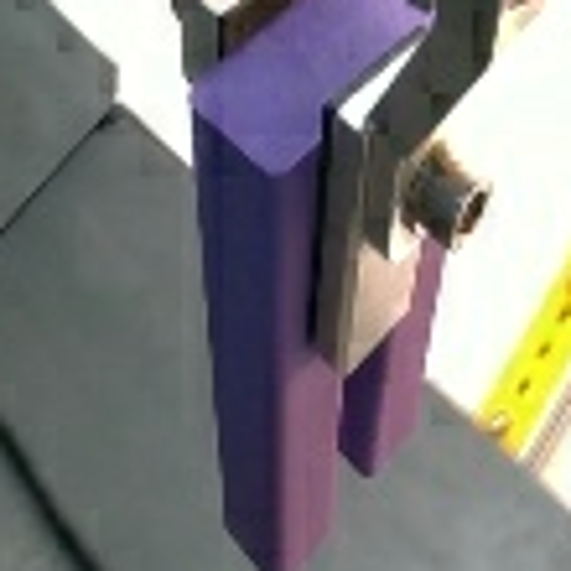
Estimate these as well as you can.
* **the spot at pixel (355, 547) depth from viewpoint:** 15 in
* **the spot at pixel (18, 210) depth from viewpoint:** 21 in
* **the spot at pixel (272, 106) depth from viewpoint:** 5 in
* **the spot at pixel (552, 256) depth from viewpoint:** 21 in
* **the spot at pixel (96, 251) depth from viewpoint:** 20 in
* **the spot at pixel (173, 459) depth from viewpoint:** 16 in
